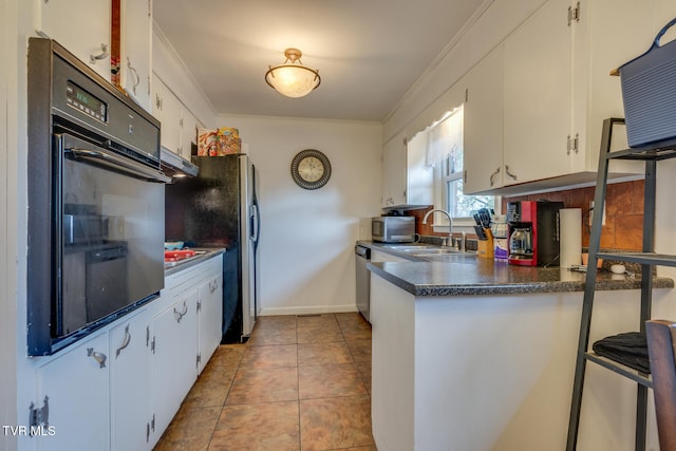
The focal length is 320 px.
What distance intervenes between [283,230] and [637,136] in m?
3.36

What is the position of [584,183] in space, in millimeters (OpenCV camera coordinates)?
(1192, -204, 1529)

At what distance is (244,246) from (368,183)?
1858mm

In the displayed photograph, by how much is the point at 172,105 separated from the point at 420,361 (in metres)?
2.52

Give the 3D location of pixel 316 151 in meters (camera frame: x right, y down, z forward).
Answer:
(-0.27, -0.92, 3.92)

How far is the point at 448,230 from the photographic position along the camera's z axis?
9.64ft

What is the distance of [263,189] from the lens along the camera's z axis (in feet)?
12.6

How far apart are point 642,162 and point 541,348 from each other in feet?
2.72

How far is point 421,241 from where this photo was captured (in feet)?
11.1

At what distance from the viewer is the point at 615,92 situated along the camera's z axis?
4.00 ft

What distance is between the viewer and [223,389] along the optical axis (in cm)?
211

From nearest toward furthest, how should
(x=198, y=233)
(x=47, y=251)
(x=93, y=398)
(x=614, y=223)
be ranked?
(x=47, y=251)
(x=93, y=398)
(x=614, y=223)
(x=198, y=233)

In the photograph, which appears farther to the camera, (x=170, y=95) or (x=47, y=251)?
(x=170, y=95)

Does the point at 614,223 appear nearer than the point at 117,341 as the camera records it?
No

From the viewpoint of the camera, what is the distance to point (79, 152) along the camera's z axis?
833 mm

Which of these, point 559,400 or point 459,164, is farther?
point 459,164

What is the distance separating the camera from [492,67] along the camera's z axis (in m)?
1.75

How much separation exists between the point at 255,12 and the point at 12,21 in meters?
1.46

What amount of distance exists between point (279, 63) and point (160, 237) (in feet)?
5.96

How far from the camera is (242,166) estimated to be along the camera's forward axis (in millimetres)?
2879

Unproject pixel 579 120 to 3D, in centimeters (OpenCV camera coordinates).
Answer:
(94, -41, 124)

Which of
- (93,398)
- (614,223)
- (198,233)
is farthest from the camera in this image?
(198,233)

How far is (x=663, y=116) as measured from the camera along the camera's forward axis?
83 cm
